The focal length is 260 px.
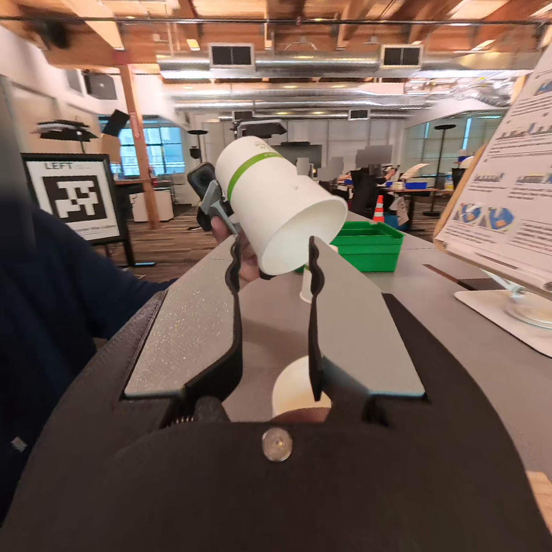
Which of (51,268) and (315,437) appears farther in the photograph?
(51,268)

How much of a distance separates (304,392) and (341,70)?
5.432m

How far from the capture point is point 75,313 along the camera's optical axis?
40.0 centimetres

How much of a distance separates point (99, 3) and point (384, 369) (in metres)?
5.684

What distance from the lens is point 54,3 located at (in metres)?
3.562

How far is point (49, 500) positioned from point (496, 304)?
664 millimetres

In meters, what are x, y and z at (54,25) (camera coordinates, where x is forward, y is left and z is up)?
(3.865, 3.410, 3.870)

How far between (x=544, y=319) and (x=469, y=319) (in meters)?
0.108

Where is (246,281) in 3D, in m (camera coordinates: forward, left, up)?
(0.386, 0.044, -0.006)

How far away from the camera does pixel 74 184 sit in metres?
0.867

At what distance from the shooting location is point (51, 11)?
3.731m

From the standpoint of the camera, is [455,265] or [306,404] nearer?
[306,404]

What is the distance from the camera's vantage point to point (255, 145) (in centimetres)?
23.5

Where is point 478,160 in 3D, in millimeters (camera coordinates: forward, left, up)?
(503, -397, 228)

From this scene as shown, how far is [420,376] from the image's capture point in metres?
0.068

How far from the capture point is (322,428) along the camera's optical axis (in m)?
0.054

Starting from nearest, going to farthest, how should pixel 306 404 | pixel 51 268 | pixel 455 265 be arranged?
1. pixel 306 404
2. pixel 51 268
3. pixel 455 265

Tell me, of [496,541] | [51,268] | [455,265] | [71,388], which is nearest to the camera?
[496,541]

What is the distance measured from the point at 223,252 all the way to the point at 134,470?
81mm

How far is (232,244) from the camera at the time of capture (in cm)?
12.2

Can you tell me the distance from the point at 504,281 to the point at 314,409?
0.580m

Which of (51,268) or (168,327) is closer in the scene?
(168,327)

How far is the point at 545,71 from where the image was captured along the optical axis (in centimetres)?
43.1
